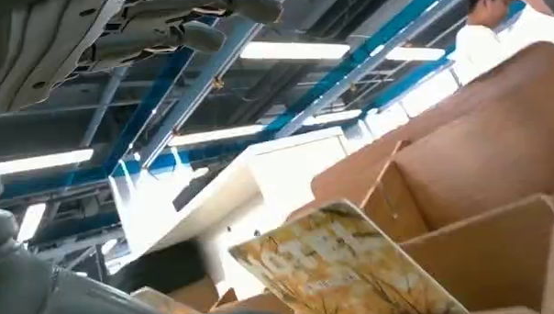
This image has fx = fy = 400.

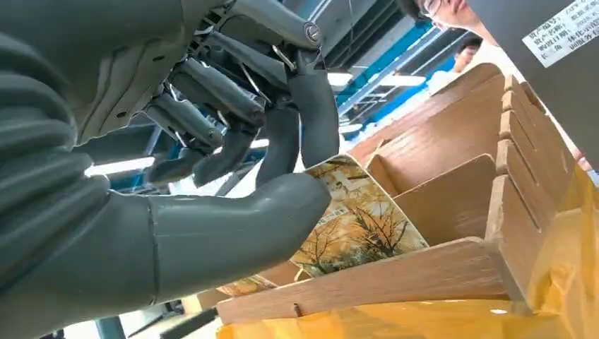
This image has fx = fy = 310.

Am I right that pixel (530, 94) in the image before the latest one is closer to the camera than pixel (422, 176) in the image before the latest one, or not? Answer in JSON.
{"estimate": true}
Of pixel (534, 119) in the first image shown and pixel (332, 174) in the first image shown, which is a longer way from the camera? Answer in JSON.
{"estimate": "pixel (332, 174) in the first image shown"}
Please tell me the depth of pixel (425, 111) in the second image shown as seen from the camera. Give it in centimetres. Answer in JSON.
{"estimate_cm": 22.3}
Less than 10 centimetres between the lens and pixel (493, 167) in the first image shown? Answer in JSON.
{"estimate": false}
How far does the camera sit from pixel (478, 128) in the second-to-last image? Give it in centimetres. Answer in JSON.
{"estimate_cm": 20.4}
